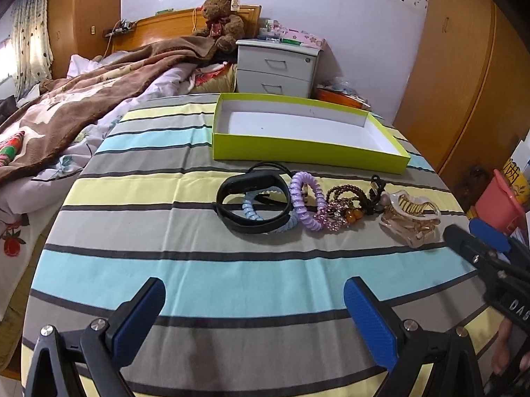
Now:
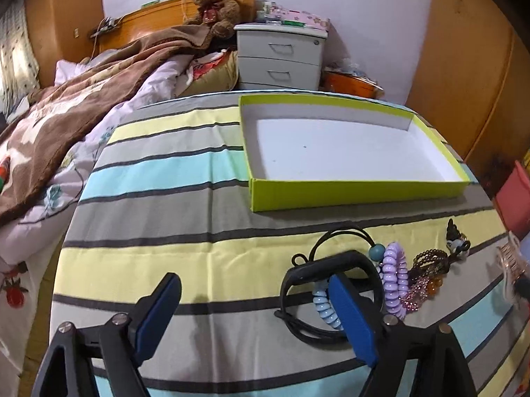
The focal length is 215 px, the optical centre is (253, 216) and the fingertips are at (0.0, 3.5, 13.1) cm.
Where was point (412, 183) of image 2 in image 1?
[344, 147]
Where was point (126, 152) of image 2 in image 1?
[134, 127]
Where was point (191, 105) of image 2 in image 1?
[186, 101]
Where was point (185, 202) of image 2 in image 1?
[171, 153]
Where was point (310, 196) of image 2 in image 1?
[254, 149]
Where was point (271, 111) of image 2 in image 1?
[245, 106]
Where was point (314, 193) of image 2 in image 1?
[256, 147]
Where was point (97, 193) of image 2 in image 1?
[109, 148]
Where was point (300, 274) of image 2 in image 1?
[231, 180]
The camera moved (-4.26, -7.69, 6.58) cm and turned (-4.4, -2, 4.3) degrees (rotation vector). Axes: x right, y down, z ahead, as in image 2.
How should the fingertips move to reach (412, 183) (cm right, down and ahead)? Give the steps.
Same point in image 1: (344, 147)
Lens distortion: too large to triangulate
Depth by eye ≈ 15.2 cm
Right of the camera ≈ 14.2 cm
Down from the camera ≈ -3.0 cm
From the fingertips = (right, down, depth) - fingertips = (14.2, -3.0, 15.2) - (0.0, 3.5, 13.1) = (14.2, -6.5, 2.1) cm
Would closing now pinch that exact spot? no
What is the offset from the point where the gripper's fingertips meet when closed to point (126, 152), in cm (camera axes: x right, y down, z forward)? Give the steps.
Same point in image 1: (134, 127)
Lens distortion: too large to triangulate
Depth by eye ≈ 21.8 cm
Right of the camera ≈ -15.4 cm
Down from the camera ≈ -7.7 cm
From the fingertips = (right, down, depth) - fingertips = (-15.4, -7.7, 21.8) - (0.0, 3.5, 13.1) = (-15.4, -11.2, 8.7) cm
Would closing now pinch that exact spot? no
